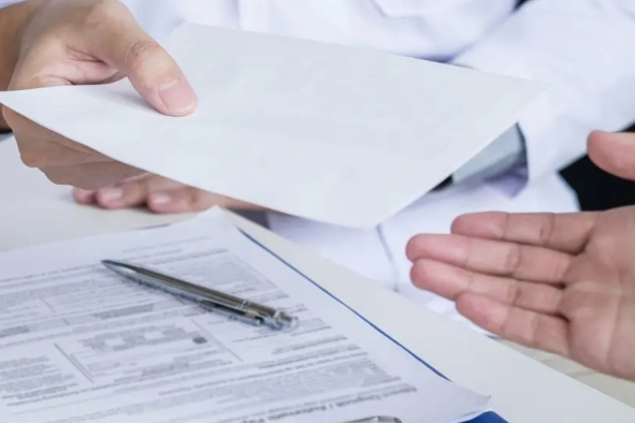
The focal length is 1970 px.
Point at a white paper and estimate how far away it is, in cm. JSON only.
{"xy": [294, 122], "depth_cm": 89.9}
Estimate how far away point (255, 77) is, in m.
0.951
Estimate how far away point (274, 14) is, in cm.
130.2
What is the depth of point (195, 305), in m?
1.009
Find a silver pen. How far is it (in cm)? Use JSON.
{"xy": [206, 296], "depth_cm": 100.6}
